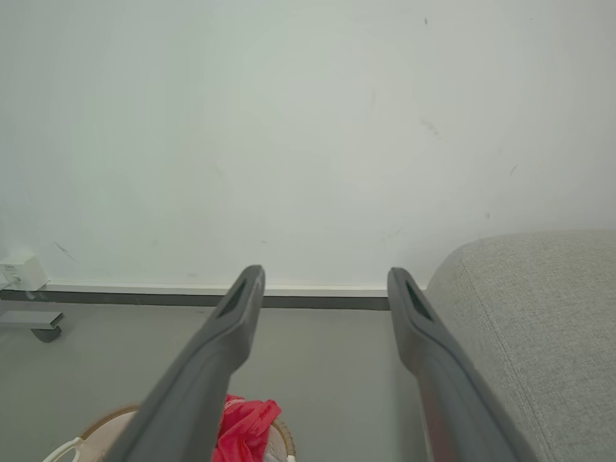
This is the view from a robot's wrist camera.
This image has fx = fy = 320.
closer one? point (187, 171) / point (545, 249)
Point (545, 249)
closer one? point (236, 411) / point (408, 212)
Point (236, 411)
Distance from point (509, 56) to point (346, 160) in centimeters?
31 cm
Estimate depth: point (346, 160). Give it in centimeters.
61 cm
